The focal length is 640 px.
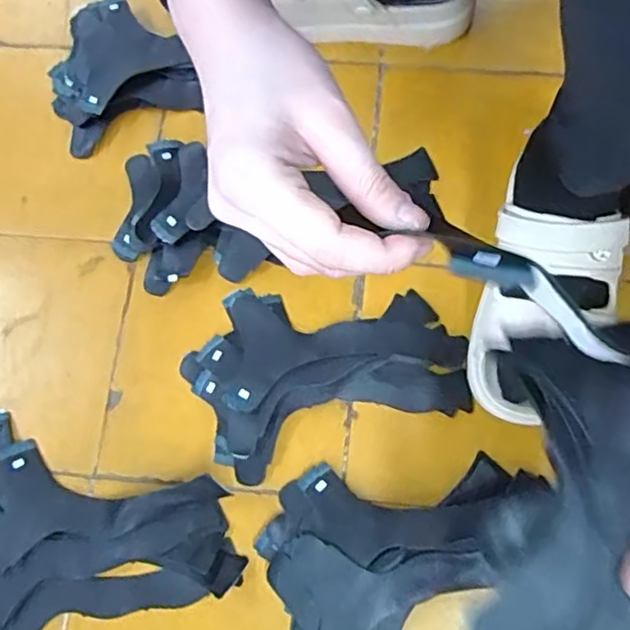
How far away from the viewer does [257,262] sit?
0.554m

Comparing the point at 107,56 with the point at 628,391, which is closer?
the point at 628,391

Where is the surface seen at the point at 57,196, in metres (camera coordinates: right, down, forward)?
(-0.232, -0.108, 0.593)

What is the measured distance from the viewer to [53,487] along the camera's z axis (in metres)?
0.524

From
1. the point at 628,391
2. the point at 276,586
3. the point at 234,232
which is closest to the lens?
the point at 628,391

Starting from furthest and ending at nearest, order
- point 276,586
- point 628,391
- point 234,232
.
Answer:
point 234,232
point 276,586
point 628,391

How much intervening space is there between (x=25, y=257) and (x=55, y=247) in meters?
0.028

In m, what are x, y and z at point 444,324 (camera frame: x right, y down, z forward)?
(0.108, 0.008, 0.528)

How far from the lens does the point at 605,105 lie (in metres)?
0.286

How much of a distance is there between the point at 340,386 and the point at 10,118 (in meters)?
0.407

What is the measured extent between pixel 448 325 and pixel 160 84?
342mm

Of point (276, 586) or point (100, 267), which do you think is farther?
point (100, 267)

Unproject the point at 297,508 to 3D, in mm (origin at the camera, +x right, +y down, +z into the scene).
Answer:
(-13, 148, 499)

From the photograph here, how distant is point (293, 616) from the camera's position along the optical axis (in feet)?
1.574

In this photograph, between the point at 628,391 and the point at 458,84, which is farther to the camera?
the point at 458,84

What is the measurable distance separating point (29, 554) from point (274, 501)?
0.188 m

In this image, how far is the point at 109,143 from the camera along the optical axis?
0.596 m

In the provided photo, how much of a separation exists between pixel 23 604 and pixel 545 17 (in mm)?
684

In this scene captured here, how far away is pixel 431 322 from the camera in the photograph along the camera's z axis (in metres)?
0.530

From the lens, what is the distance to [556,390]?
1.102 feet

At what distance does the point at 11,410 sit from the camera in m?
0.543

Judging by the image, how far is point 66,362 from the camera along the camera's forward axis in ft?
1.805

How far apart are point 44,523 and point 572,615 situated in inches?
15.47
